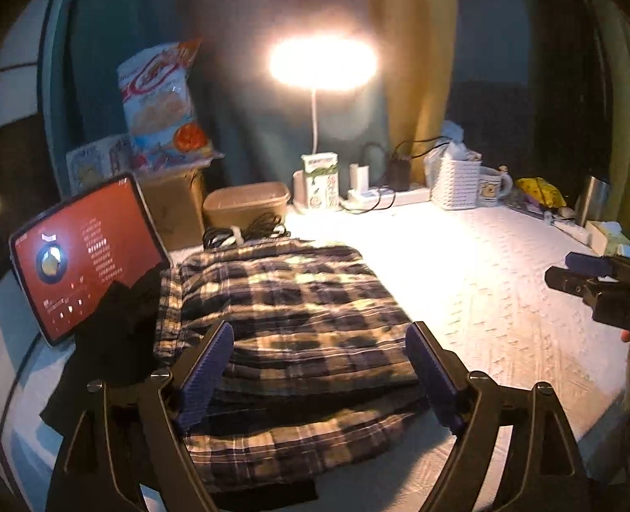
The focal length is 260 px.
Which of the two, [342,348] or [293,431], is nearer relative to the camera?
[293,431]

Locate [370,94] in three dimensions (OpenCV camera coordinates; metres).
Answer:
(0.102, -0.305, 0.404)

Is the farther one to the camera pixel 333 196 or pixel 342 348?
pixel 333 196

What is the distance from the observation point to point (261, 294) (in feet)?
0.699

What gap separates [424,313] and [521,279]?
0.180 meters

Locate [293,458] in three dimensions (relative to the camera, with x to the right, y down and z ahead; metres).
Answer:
(-0.015, 0.133, 0.129)

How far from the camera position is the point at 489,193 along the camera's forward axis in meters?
0.477

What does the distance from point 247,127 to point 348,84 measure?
21.5cm

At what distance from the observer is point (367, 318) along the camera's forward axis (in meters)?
0.206

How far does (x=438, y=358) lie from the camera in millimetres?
80

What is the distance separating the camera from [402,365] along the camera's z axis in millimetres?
172

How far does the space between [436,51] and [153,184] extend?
1.934 feet

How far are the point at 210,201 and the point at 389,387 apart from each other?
1.437 feet

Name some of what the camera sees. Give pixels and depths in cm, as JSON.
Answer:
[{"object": "white textured cloth", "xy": [487, 297], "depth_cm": 26.3}, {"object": "carton", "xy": [321, 181], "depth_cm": 48.2}, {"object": "white basket", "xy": [456, 184], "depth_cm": 45.9}, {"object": "brown lidded box", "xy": [247, 202], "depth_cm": 44.2}, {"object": "power strip", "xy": [387, 196], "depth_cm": 51.1}, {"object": "lamp", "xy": [321, 63], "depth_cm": 32.8}]

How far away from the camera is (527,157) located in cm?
53.8

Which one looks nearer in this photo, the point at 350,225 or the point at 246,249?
the point at 246,249

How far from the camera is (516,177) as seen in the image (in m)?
0.552

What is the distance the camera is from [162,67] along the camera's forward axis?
0.339m
